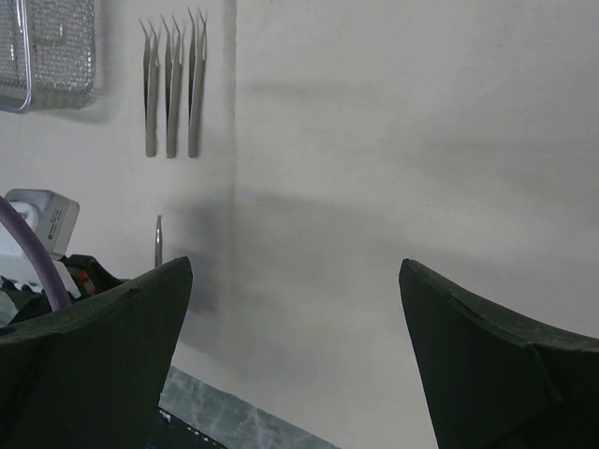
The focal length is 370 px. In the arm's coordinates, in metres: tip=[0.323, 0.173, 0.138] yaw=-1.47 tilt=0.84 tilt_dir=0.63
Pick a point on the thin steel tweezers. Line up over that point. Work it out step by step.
Thin steel tweezers: pixel (151, 50)
Going straight down, the gripper lands at: (390, 222)
Gap right in the image ~ -0.224 m
Gap up in the image ~ 0.140 m
Image right, in the arm's axes = (cos(yaw), sin(yaw)) = (cos(-1.47), sin(-1.47)) = (0.101, -0.995)
Image up, in the arm's axes = (-sin(yaw), cos(yaw)) = (0.995, 0.101)
Move = gap right * image right + gap up * image up = -0.224 * (0.101, -0.995) + 0.140 * (0.995, 0.101) = (0.117, 0.237) m
Target = tip + move = (0.323, 0.173) + (0.117, 0.237) = (0.440, 0.410) m
Distance to move = sqrt(0.117**2 + 0.237**2) = 0.264 m
Already lined up (within 0.02 m)? 0.264 >= 0.02, so no
